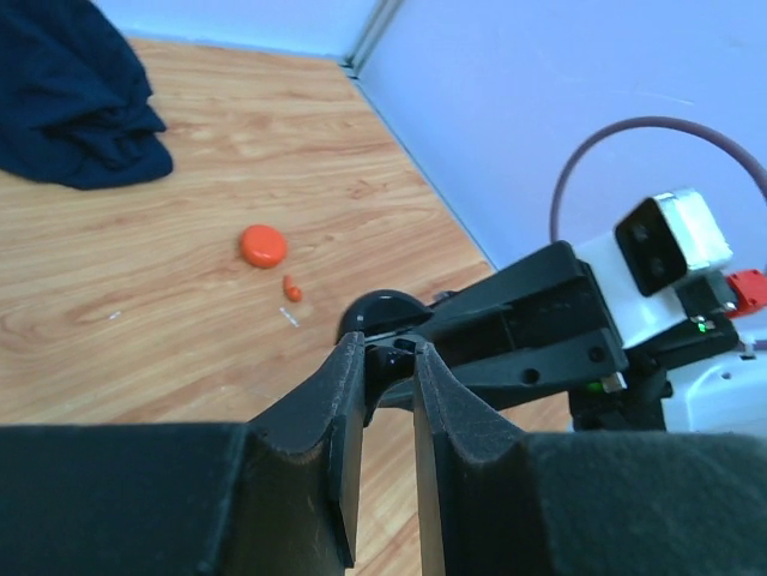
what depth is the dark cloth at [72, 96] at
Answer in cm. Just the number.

39

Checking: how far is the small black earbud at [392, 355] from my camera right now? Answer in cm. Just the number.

15

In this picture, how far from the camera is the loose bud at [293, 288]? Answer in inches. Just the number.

19

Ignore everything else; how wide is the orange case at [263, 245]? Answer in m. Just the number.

0.05

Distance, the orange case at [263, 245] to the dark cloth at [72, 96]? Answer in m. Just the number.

0.20

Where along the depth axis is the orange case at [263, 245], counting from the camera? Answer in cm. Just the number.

48

